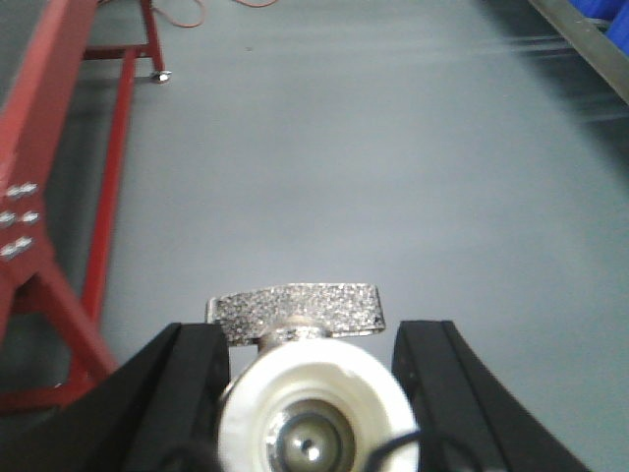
What's the distance to the valve at (x=313, y=412) from the camera position? -> 0.4 feet
Pixel (x=416, y=41) vs pixel (x=415, y=144), which is nearer the lens? -> Pixel (x=415, y=144)
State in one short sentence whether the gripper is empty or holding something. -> The gripper is holding a white round fitting with a silver handle.
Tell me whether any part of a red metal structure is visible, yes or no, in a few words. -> Yes, on the left.
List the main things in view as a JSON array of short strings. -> ["white round fitting with a metal centre", "flat silver handle", "black gripper fingers", "red metal frame", "grey floor", "thin orange-red cable", "blue objects"]
